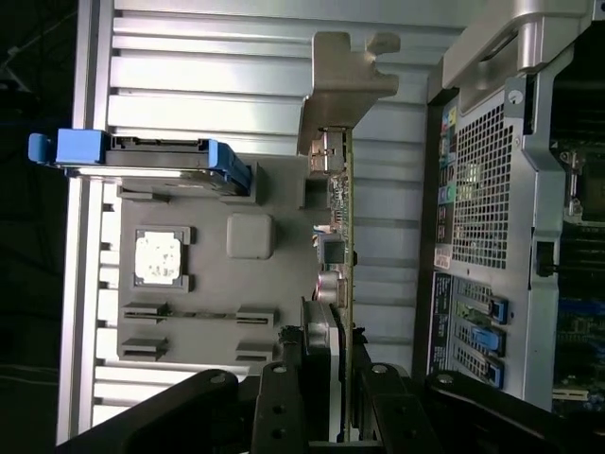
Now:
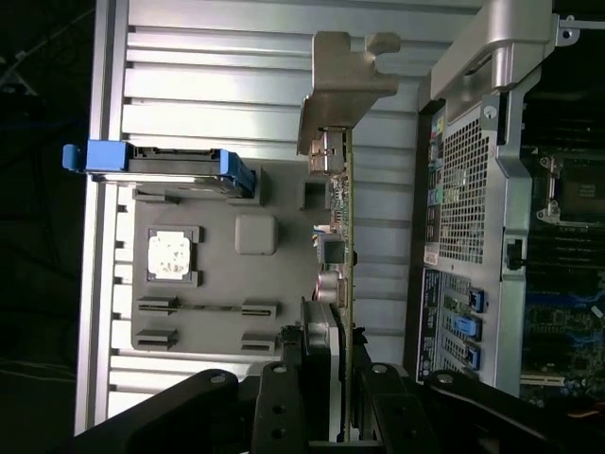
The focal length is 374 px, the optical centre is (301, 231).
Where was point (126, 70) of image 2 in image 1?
[112, 58]
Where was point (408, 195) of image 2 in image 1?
[417, 192]
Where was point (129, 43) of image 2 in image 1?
[116, 28]
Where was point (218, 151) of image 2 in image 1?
[207, 142]
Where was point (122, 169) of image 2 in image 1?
[98, 162]
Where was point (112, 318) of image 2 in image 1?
[97, 326]
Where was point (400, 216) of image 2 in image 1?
[407, 215]
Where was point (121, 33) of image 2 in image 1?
[106, 18]
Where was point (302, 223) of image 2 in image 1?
[302, 223]
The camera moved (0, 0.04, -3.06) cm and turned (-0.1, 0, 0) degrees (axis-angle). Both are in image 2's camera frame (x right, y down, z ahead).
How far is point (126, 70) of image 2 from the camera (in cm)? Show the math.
In image 1: (112, 58)
Lens distortion: small
Corrected for the turn = (112, 58) rotated by (0.1, 0, 0) degrees = (112, 57)
Disparity in x = 112 - 126 = -14 px
Pixels from centre = 112 - 301 = -189 px
Depth = (focal length × move right - pixels from centre × move ahead) / disparity = (374 × 0 - (-189) × (-3.06)) / (-14) = (0 - 578.34) / (-14) = -578.34 / (-14) = 41.3 cm
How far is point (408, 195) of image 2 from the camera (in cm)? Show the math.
In image 1: (417, 192)
Lens distortion: small
Corrected for the turn = (417, 192) rotated by (0.1, 0, 0) degrees = (417, 191)
Disparity in x = 417 - 408 = 9 px, too small to triangulate
Depth by eye ≈ 40.8 cm
